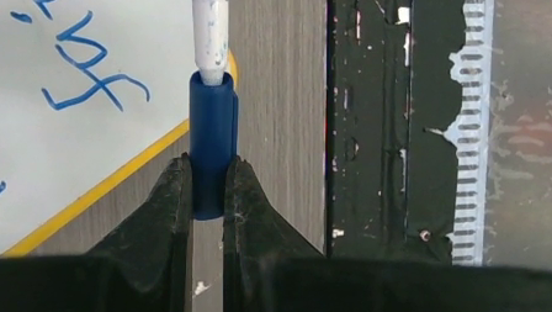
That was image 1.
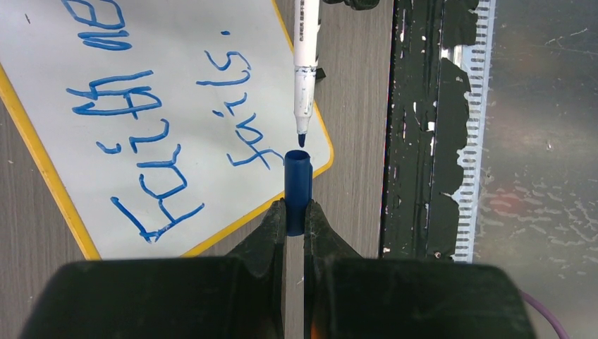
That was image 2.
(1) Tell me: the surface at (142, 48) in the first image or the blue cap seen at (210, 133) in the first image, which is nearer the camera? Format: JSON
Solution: {"estimate": "blue cap seen at (210, 133) in the first image"}
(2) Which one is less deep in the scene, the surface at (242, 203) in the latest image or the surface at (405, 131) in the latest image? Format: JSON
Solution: {"estimate": "surface at (242, 203) in the latest image"}
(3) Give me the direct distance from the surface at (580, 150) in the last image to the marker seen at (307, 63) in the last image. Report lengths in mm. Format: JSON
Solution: {"estimate_mm": 482}
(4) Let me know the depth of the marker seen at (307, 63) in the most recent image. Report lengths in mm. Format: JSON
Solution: {"estimate_mm": 118}
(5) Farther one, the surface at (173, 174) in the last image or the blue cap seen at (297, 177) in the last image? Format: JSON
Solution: {"estimate": "surface at (173, 174) in the last image"}
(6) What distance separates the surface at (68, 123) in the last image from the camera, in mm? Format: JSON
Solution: {"estimate_mm": 179}
